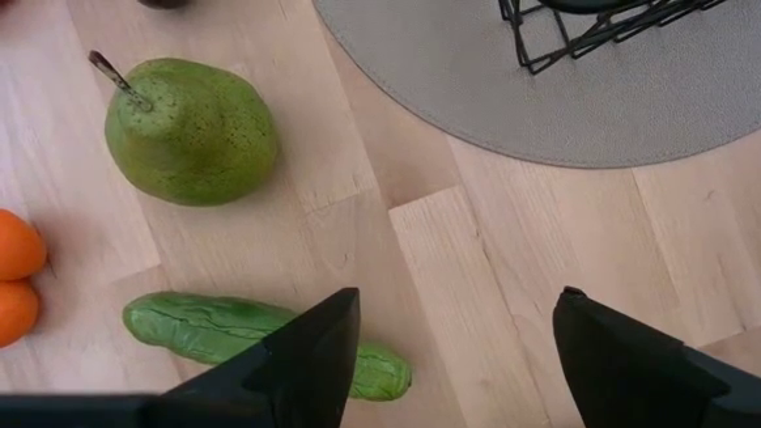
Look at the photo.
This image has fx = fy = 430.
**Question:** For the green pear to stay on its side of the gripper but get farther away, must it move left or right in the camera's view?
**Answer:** left

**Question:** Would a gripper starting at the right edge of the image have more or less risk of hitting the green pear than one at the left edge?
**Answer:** less

